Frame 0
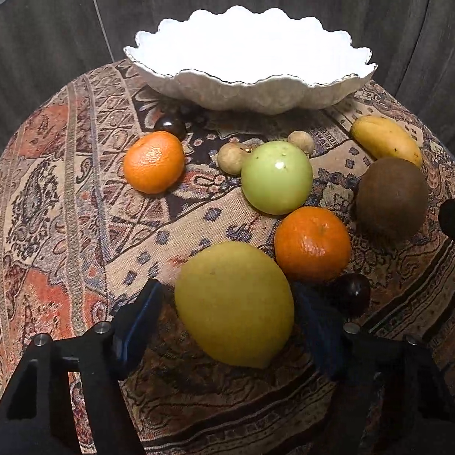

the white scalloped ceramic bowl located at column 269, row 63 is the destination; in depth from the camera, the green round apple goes farther
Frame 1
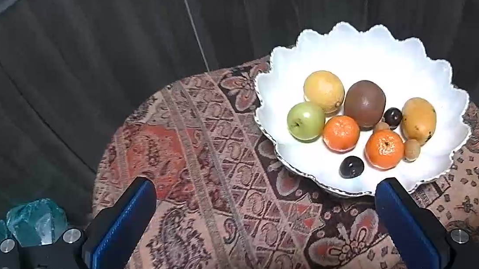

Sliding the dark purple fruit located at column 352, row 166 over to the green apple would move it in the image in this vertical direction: up.
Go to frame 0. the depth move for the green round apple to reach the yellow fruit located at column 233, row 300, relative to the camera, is closer
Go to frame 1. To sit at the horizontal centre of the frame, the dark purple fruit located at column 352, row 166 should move left.
